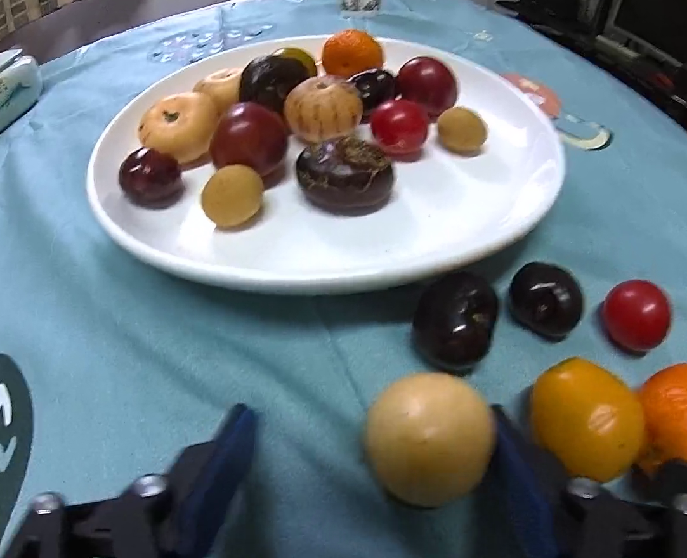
Who's farther from the camera here, the surface at (38, 336) or the yellow fruit at (587, 418)? The surface at (38, 336)
Looking at this photo, is the red tomato at (636, 315) or the surface at (620, 420) farther from where the picture was taken? The red tomato at (636, 315)
what's the gap in depth from the tan round fruit at (430, 439) to the white plate at (430, 260) 0.032 m
Can you tell if the surface at (399, 316) is closer to the camera than the surface at (200, 51)? Reply YES or NO. YES
Which is further into the scene, the surface at (388, 361) or the surface at (337, 100)? The surface at (337, 100)
what depth is the surface at (68, 177) at 0.214 m
